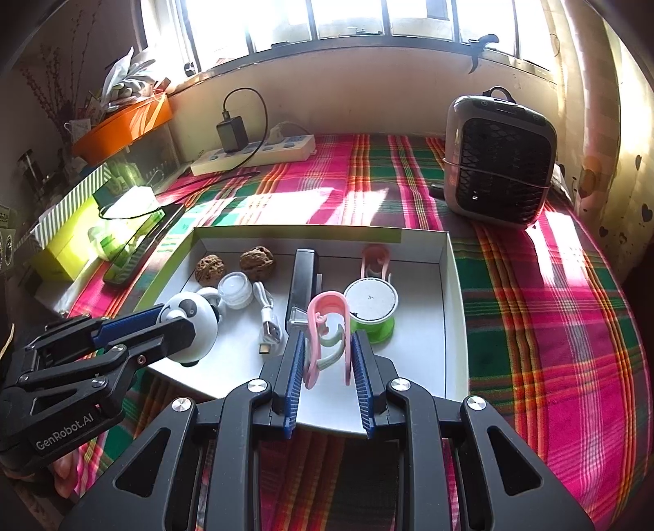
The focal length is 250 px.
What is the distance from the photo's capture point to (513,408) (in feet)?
0.372

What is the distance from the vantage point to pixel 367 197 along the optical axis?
0.287 m

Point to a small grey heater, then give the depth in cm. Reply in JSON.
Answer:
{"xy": [498, 163], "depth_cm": 17.5}

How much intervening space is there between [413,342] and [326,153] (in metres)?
0.358

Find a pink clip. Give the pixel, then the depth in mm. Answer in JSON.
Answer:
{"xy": [330, 298], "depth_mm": 131}

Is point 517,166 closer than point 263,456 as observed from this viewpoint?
No

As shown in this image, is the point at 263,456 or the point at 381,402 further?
the point at 263,456

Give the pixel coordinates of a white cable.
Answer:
(268, 316)

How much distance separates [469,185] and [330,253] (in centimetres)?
15.4

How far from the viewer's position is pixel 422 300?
7.11 inches

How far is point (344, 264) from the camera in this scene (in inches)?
8.46

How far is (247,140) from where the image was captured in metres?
0.436

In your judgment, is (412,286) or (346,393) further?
(412,286)

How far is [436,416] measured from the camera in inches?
2.41

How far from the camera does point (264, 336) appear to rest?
16.7cm

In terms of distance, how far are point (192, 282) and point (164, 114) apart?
47.3cm

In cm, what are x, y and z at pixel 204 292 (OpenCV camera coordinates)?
(-9.5, 1.4, 18.4)

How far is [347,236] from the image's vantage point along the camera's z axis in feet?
0.663

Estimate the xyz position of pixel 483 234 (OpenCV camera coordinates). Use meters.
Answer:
(0.164, -0.041, 0.221)

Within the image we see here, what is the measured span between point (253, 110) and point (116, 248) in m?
0.393
